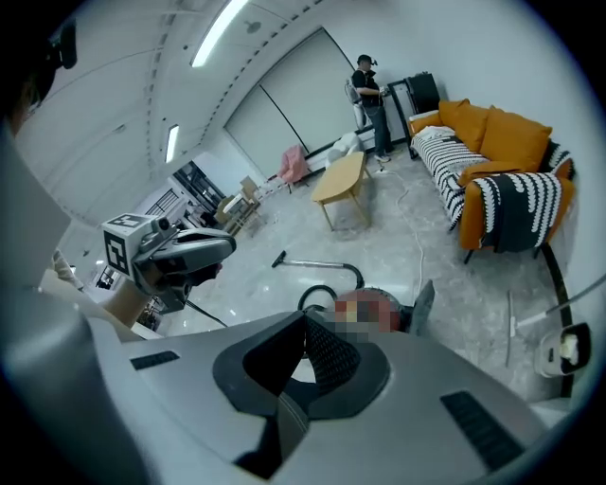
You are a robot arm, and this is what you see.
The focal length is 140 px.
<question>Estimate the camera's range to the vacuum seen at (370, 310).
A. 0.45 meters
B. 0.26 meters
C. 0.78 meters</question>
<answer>A. 0.45 meters</answer>
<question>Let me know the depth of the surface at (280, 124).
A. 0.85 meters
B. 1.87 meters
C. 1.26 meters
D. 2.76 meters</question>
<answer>D. 2.76 meters</answer>
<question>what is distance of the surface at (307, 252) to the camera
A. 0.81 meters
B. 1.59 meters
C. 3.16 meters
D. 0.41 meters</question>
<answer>B. 1.59 meters</answer>
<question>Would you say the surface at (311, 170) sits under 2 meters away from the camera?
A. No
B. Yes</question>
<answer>A. No</answer>
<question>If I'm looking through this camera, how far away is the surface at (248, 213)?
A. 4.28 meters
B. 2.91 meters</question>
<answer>A. 4.28 meters</answer>
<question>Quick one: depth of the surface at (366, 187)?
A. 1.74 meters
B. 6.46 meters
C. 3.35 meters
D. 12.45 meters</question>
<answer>A. 1.74 meters</answer>
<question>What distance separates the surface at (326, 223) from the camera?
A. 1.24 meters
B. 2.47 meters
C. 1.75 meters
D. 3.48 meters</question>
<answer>C. 1.75 meters</answer>
